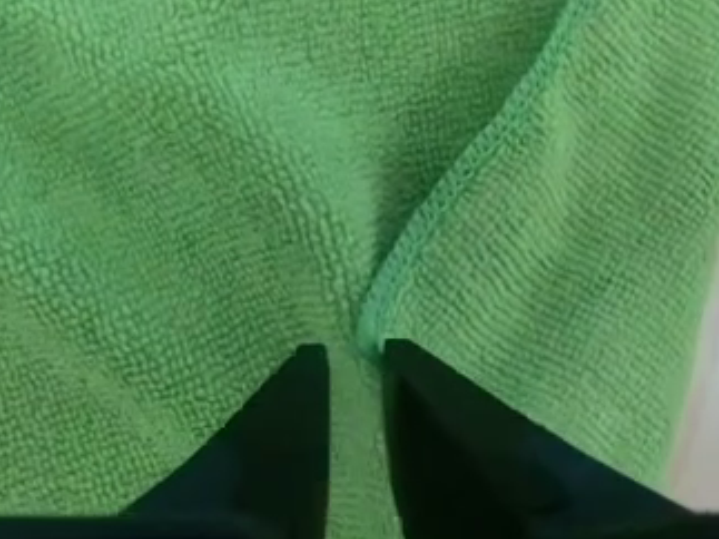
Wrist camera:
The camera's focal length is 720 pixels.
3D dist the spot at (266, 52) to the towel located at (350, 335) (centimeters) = 5
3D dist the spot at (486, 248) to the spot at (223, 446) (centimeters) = 8
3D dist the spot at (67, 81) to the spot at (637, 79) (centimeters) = 11
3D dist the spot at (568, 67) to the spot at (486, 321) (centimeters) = 5
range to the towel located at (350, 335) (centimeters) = 13
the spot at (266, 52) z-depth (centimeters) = 13
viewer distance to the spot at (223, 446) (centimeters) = 7
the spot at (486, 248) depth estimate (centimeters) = 14
